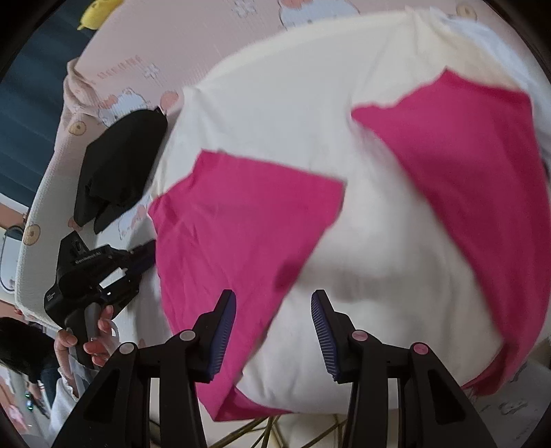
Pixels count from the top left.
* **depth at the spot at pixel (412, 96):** 7 in
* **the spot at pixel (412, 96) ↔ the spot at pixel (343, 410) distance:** 13 in
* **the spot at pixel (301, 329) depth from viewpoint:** 6 in
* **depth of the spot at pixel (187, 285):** 8 in
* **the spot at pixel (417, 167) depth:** 6 in
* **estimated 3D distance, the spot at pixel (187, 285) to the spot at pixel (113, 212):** 12 in
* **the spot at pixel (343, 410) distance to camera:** 5 in
